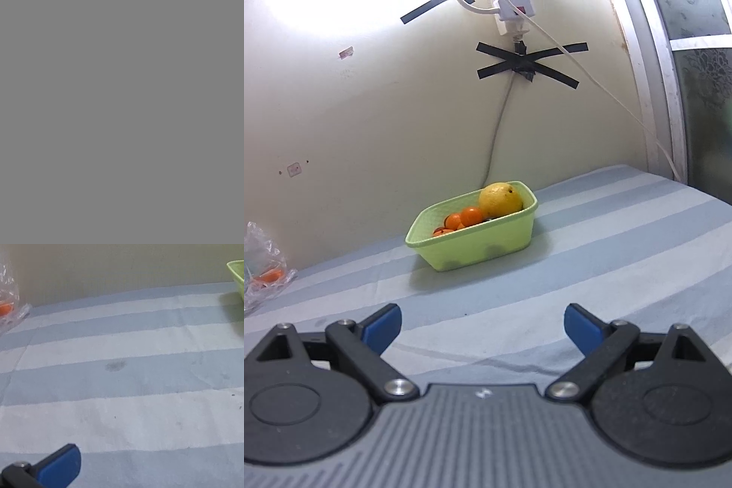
**So how much further back is pixel 90,340 than pixel 70,446, then? I need it in cm.**
23.1

**So how much further back is pixel 155,333 than pixel 205,468, then? I need it in cm.**
16.4

**So how much further back is pixel 205,293 than pixel 135,350, then? I need it in cm.**
11.7

